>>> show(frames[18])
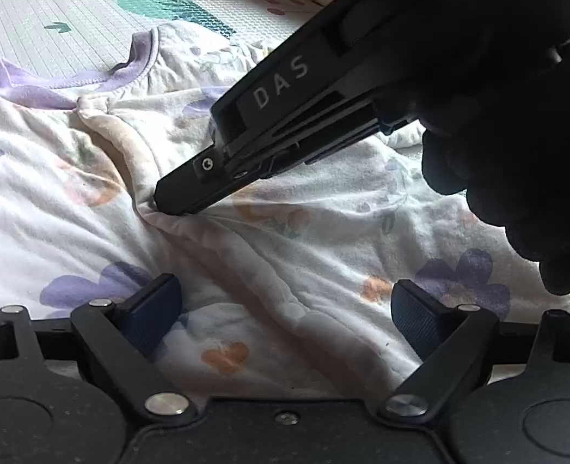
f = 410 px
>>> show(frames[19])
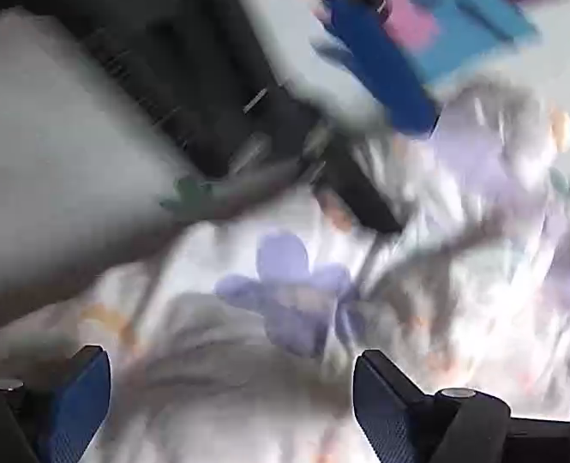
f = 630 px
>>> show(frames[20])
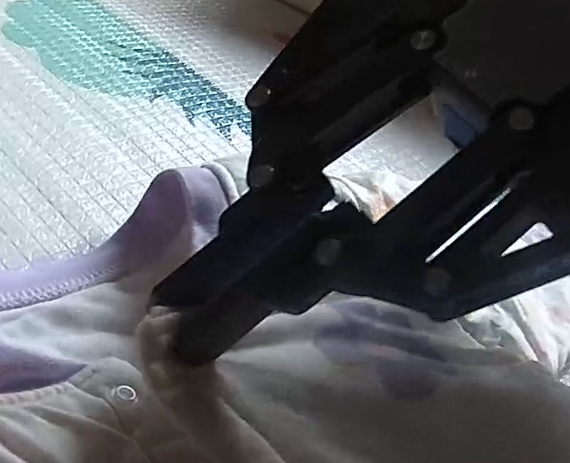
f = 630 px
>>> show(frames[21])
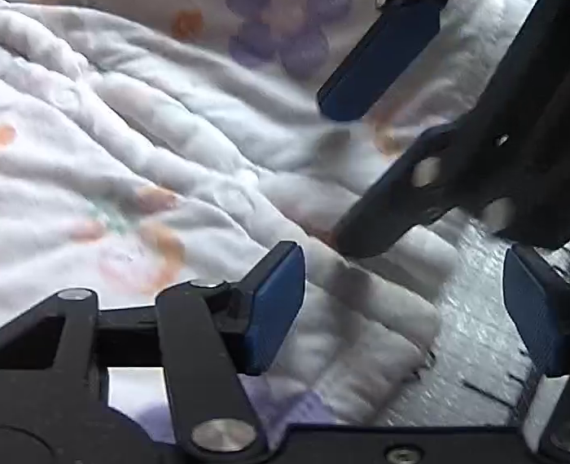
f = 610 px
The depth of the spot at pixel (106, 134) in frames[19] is 30.4 centimetres.
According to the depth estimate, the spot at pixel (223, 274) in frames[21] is 19.7 centimetres from the camera.
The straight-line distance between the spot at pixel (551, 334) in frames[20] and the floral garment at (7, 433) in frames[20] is 24.2 centimetres.
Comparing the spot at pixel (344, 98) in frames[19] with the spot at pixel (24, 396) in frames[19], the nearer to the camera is the spot at pixel (24, 396) in frames[19].
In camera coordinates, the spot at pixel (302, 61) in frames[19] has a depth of 36.3 centimetres.
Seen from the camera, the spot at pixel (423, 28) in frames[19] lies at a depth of 40.6 centimetres.
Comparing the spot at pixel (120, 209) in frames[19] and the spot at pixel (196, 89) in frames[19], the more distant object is the spot at pixel (120, 209) in frames[19].
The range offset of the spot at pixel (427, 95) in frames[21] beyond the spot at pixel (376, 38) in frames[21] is 4.3 centimetres.
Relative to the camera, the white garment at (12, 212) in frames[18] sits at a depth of 14.4 centimetres.
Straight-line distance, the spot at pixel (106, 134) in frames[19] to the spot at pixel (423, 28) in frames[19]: 22.6 centimetres.
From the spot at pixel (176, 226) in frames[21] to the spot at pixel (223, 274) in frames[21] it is 2.4 centimetres.
